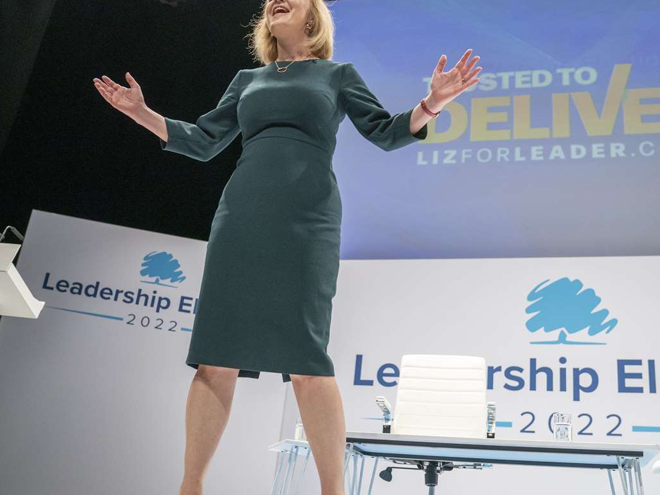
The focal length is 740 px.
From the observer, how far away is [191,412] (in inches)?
64.3

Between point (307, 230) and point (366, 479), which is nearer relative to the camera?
point (307, 230)

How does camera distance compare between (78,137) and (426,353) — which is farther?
(78,137)

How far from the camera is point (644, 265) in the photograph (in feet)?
14.8

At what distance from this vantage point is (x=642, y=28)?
196 inches

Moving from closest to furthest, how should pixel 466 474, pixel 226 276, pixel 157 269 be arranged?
pixel 226 276, pixel 466 474, pixel 157 269

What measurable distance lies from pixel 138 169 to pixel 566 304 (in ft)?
11.1

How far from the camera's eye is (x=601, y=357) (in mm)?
4443

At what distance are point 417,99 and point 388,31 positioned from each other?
624 millimetres

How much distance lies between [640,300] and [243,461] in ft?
8.88

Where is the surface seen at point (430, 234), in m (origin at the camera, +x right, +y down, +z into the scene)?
(0.70, -0.09, 5.12)

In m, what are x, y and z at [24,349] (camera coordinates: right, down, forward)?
(-2.08, 0.69, 5.21)

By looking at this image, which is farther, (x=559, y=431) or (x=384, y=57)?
(x=384, y=57)

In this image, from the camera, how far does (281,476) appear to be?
4615 millimetres

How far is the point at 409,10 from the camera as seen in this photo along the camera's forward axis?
5.59m

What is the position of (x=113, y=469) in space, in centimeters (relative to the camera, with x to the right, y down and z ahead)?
(-141, 145, 495)

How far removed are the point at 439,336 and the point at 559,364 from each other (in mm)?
781

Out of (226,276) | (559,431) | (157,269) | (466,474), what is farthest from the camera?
(157,269)

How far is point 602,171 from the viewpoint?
4.83 meters

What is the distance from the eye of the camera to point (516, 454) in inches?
116

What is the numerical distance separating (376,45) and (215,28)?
55.4 inches

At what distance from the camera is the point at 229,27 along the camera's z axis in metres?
6.09

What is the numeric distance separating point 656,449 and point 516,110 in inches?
124
